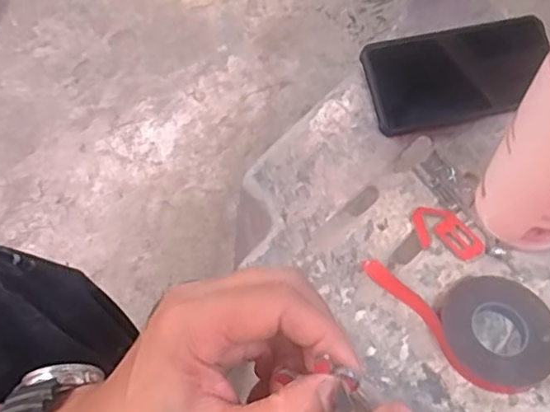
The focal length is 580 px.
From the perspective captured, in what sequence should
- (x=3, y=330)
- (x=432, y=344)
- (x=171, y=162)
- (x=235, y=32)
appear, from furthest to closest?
(x=235, y=32), (x=171, y=162), (x=432, y=344), (x=3, y=330)

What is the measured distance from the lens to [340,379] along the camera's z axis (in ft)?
0.797

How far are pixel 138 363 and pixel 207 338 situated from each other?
1.23 inches

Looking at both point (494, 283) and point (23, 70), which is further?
point (23, 70)

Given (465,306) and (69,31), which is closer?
(465,306)

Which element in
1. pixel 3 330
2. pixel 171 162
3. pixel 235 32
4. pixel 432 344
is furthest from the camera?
pixel 235 32

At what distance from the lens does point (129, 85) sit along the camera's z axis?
3.257 feet

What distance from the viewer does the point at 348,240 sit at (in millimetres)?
441

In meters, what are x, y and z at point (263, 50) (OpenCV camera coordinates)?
(-0.020, -0.271, 1.013)

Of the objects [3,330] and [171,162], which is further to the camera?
[171,162]

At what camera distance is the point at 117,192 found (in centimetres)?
90.8

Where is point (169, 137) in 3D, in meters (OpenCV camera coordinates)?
(-0.170, -0.111, 0.945)

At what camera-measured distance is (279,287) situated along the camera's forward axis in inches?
9.88

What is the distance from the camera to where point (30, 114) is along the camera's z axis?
977mm

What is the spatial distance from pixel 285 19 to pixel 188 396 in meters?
0.906

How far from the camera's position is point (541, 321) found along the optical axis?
40.3cm

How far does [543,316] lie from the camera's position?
0.405 m

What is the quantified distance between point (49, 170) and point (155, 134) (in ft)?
0.561

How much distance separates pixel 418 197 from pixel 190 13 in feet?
2.374

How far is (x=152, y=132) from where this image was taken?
95.1cm

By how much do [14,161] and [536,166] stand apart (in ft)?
2.644

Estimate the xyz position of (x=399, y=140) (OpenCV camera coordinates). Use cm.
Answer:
(10.5, -5.6, 48.6)

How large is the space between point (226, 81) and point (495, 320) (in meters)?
0.685
